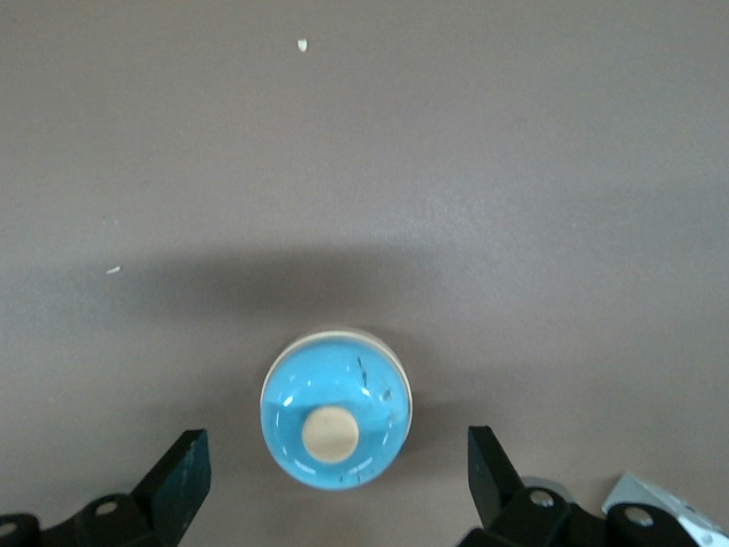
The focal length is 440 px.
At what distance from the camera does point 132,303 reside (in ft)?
0.630

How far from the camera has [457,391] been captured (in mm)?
194

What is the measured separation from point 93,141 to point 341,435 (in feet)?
0.532

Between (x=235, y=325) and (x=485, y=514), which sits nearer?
(x=485, y=514)

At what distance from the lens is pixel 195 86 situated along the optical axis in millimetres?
189

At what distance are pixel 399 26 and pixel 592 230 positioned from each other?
4.80 inches

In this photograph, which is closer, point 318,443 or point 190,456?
point 190,456

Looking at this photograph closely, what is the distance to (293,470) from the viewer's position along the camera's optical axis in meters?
0.166

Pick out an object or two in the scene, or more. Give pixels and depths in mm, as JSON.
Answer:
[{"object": "bell", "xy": [337, 409], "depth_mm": 159}]

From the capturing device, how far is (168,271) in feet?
0.629

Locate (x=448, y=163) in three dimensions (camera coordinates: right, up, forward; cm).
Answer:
(3.5, 4.8, 19.0)

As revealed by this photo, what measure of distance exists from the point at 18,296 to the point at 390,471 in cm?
18.1

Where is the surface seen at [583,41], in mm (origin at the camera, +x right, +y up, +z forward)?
(94, 101, 189)

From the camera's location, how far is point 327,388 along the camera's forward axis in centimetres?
16.2

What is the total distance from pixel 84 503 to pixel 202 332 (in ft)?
0.307

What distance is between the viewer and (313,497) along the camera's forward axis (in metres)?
0.196

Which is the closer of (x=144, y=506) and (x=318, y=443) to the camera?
(x=144, y=506)

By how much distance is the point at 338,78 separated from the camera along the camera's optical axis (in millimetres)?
189
